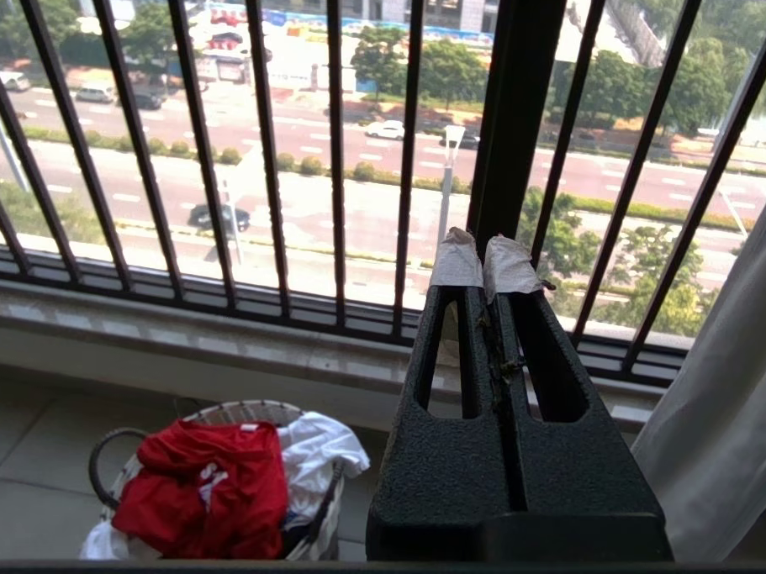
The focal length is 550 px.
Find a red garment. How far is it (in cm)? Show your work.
Position in the image: (217, 461)
Endpoints: (123, 488), (286, 492)
Apparent size = √((286 - 123)² + (492 - 488)²) = 163 px
Real size ≈ 26.6 cm
Distance from the camera = focal length · real size / apparent size = 550 · 26.6 / 163 = 89.8 cm
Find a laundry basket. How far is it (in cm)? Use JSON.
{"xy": [250, 411], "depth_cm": 105.2}
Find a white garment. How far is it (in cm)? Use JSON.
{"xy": [318, 440], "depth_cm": 97.2}
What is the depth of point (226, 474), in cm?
85.0
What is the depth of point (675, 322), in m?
1.163
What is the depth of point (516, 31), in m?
0.802
